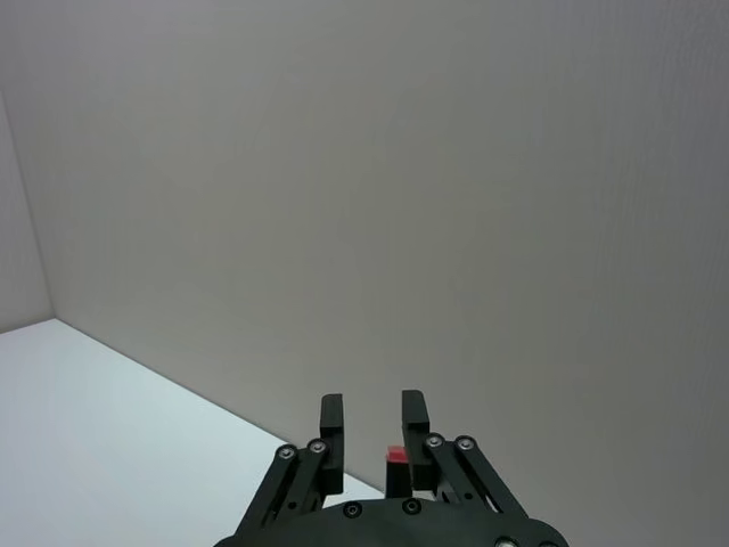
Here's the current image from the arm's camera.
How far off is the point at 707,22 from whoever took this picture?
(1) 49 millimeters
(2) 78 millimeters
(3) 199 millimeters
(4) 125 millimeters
(3)
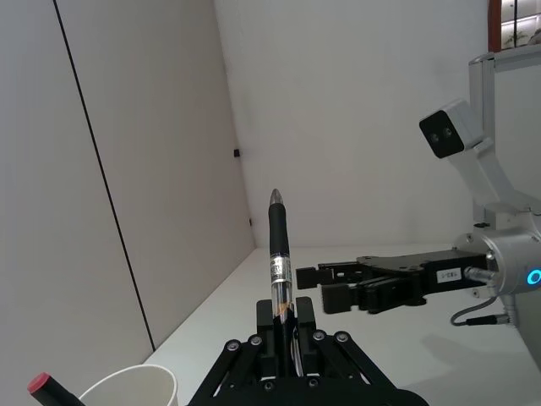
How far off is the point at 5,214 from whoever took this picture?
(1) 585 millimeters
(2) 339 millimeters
(2)
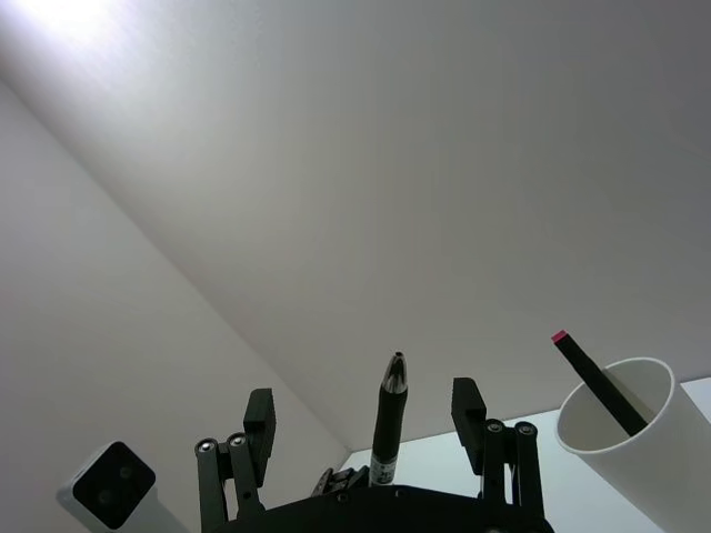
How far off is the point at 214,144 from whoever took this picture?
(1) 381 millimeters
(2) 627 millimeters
(2)
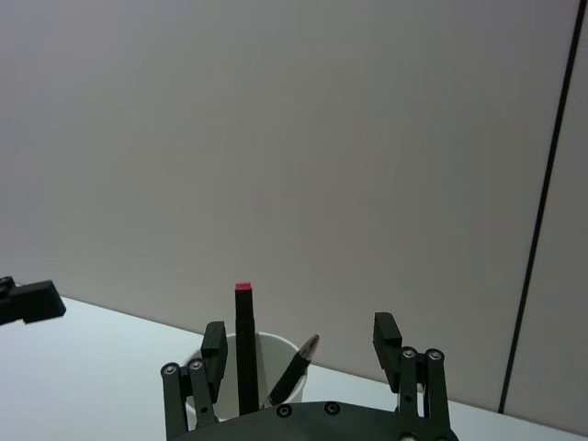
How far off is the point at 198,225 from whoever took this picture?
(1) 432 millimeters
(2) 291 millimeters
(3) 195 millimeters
(1)
